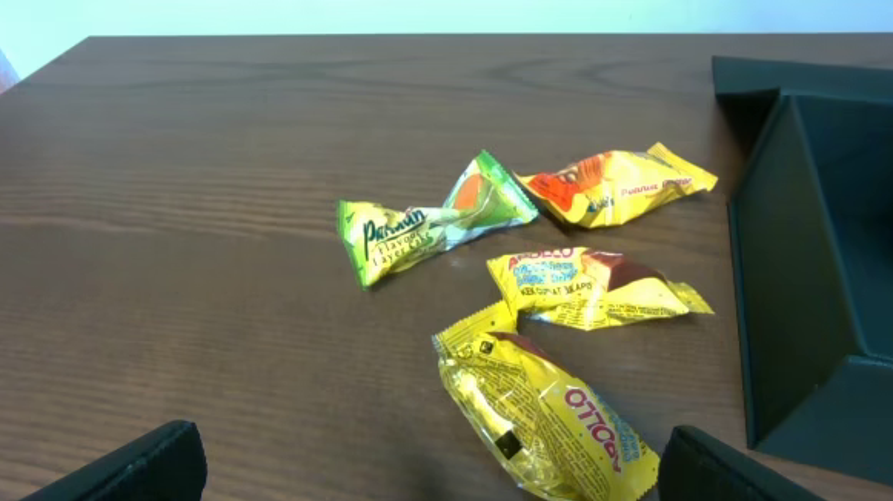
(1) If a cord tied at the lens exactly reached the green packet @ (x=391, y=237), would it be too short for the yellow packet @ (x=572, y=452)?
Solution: No.
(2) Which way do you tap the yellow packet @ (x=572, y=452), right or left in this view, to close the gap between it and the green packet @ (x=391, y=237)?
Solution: Left.
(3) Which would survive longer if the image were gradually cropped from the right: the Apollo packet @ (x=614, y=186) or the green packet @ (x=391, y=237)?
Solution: The green packet.
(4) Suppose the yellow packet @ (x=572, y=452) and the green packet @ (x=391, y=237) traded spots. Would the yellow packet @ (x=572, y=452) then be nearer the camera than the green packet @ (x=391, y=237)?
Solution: No.
